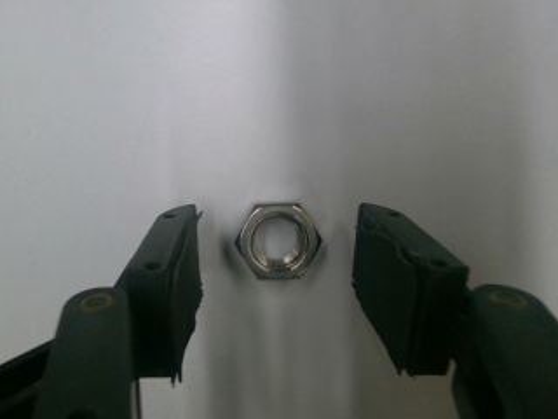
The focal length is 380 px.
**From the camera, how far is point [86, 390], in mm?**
45 mm.

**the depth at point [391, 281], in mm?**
77 mm.

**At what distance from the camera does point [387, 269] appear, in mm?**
78 mm.

